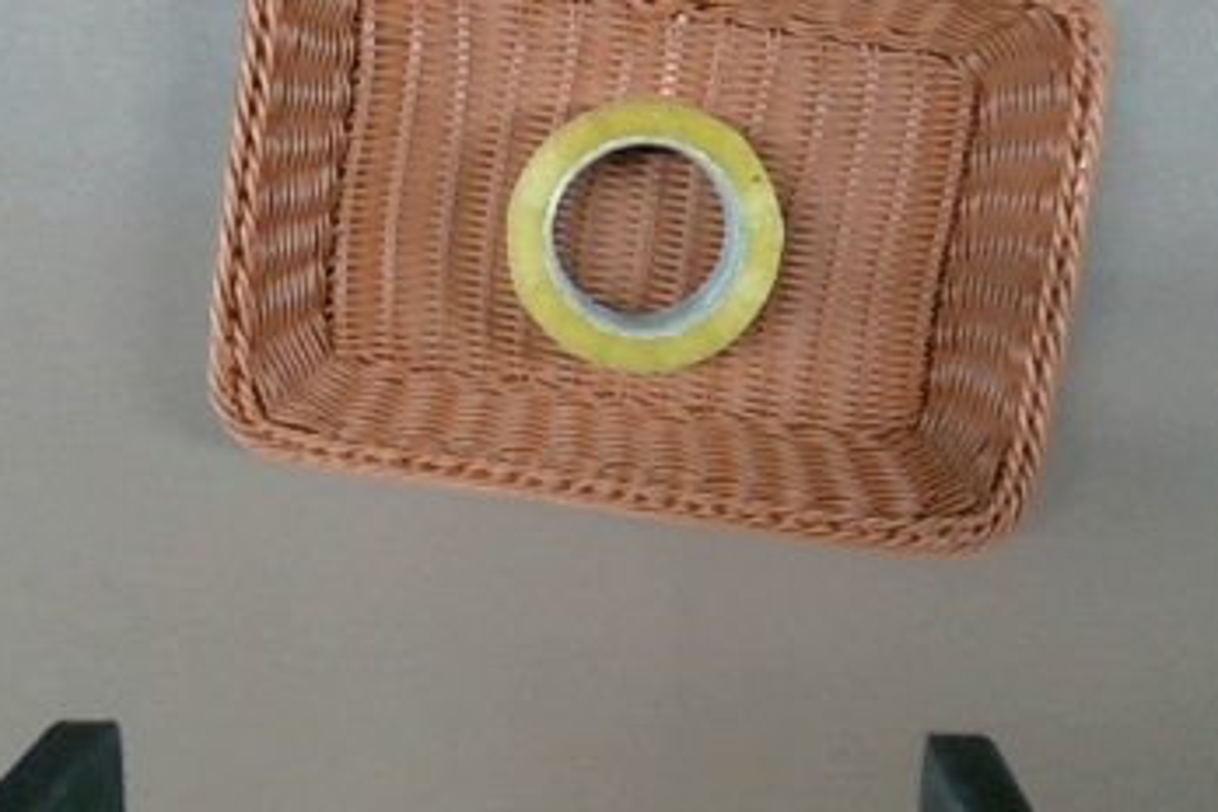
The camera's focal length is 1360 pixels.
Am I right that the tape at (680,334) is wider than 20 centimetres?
no
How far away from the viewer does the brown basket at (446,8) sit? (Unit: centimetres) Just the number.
58.9
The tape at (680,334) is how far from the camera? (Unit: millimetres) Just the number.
564
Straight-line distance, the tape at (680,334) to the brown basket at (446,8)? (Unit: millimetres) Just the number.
175
